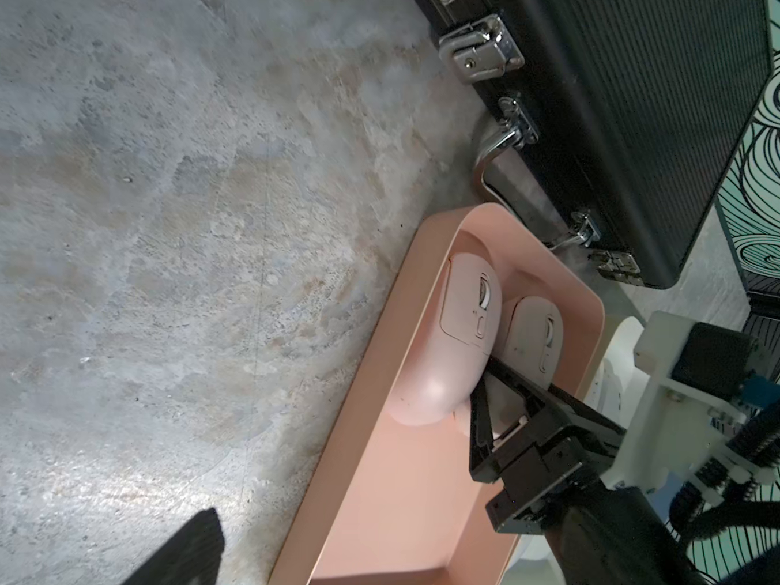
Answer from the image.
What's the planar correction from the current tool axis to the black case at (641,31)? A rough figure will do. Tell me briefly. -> You'd move 5 inches right and 5 inches up.
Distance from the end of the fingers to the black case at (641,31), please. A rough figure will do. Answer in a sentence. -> Right now, the black case at (641,31) is 10 inches from the gripper tips.
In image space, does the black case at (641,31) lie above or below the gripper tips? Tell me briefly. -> In the photo, the black case at (641,31) is above the gripper tips.
